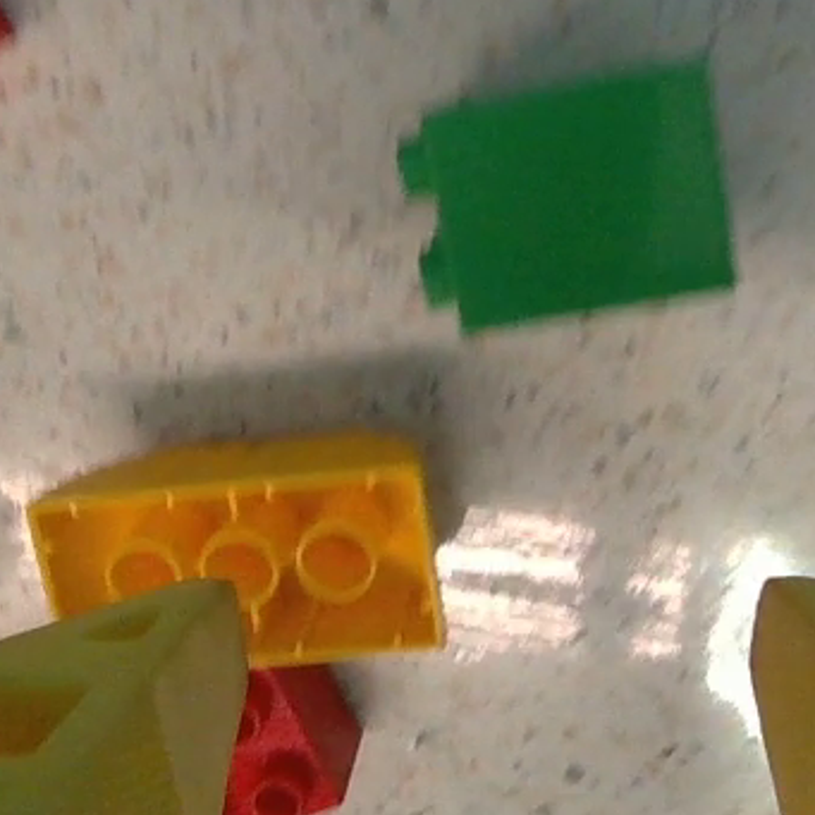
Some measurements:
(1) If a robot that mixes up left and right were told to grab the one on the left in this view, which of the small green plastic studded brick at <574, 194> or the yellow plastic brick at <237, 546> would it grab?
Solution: The small green plastic studded brick.
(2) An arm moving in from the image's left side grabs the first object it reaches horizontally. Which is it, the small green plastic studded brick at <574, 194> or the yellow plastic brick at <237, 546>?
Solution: The yellow plastic brick.
